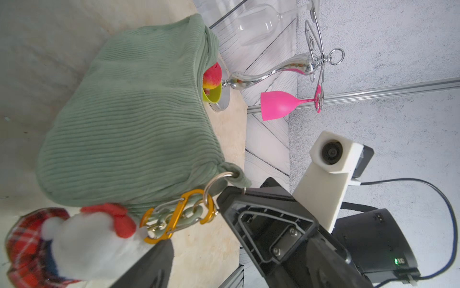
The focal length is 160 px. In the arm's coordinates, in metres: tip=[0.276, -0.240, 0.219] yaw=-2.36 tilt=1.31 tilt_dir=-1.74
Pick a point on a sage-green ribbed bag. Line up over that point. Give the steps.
Sage-green ribbed bag: at (134, 124)
Going straight down, the gripper lands at: (39, 218)
Offset right in the picture ~ 0.006 m
Offset up in the picture ~ 0.079 m
Picture right, in the arm's axes = (cos(yaw), sin(yaw)) = (cos(-2.36), sin(-2.36)) = (-0.710, -0.704)
Picture up, in the arm's axes = (-sin(yaw), cos(yaw)) = (0.704, -0.710)
Move = offset right * picture right + offset up * picture up = 0.006 * (-0.710, -0.704) + 0.079 * (0.704, -0.710) = (0.051, -0.060) m
Goal = tip + move = (0.276, -0.240) + (0.051, -0.060) = (0.327, -0.300) m
Length of the move = sqrt(0.051**2 + (-0.060)**2) = 0.079 m
Already lined up (within 0.02 m)? 0.079 >= 0.02, so no
